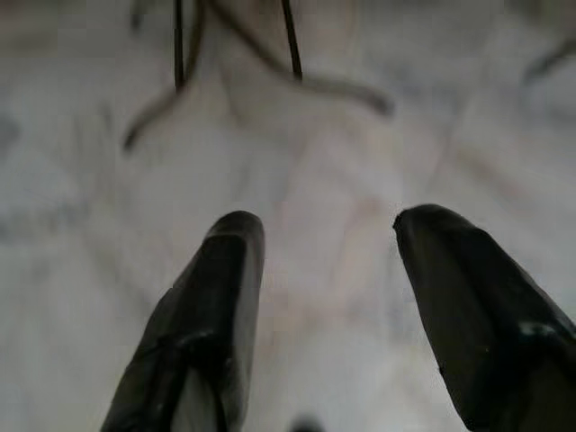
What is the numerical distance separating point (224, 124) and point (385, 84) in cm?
40.6

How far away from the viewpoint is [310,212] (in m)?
0.793

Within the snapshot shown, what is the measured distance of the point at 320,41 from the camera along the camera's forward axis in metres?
0.947

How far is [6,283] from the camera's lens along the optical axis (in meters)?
0.834

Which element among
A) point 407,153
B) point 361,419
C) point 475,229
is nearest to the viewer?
point 475,229

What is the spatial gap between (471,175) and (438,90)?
222 mm

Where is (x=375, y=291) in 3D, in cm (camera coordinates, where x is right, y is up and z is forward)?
(17.0, -15.6, 69.6)

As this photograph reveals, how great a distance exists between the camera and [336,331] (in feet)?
2.210

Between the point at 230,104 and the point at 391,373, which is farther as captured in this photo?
the point at 230,104

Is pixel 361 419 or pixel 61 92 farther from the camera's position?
pixel 61 92

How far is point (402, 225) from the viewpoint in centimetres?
10.3

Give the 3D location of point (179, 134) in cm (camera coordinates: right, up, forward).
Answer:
(-26.9, 18.9, 89.8)

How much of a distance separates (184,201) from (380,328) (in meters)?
0.506

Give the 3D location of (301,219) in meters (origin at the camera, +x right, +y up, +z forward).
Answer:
(0.029, -0.019, 0.791)

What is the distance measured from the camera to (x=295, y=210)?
80.0cm

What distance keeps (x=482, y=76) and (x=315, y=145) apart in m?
0.431

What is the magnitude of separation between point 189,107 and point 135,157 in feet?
0.611

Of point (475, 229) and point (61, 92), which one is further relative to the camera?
point (61, 92)

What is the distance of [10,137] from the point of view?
3.187 ft

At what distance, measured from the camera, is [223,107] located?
91.1 centimetres

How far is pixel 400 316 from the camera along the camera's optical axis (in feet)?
2.197

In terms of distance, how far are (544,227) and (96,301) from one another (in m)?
0.977

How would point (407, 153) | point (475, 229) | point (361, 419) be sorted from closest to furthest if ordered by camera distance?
1. point (475, 229)
2. point (361, 419)
3. point (407, 153)
